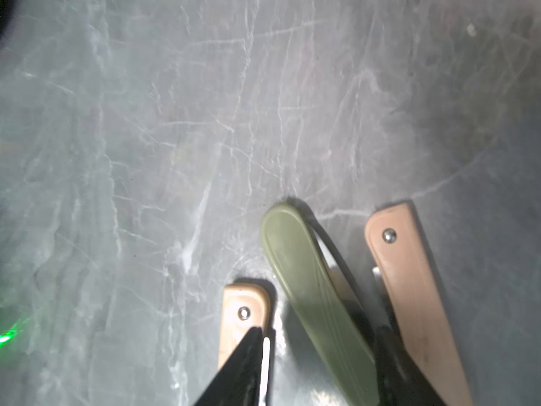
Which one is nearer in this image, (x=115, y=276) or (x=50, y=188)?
(x=115, y=276)

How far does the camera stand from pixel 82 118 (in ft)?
0.533

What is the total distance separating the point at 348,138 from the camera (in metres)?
0.111

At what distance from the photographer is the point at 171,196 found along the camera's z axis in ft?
0.454

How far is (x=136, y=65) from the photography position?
0.154 metres

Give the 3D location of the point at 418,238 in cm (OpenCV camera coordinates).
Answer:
(6.1, 1.4, 9.2)

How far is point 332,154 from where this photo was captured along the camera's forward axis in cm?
11.2

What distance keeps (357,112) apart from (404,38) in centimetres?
4.0

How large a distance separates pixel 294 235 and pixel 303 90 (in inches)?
2.65

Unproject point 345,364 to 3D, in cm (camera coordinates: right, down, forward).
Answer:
(3.1, 6.2, 9.6)

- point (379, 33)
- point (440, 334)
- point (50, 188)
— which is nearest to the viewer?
point (440, 334)

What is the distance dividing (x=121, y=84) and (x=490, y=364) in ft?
0.733

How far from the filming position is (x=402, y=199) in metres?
0.100

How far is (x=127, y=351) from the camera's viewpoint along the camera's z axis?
13.7cm

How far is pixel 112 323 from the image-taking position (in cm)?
14.2

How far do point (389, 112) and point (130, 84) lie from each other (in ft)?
0.473

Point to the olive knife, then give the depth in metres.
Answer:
(310, 283), 0.104 metres

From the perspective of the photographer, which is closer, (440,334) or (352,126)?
(440,334)
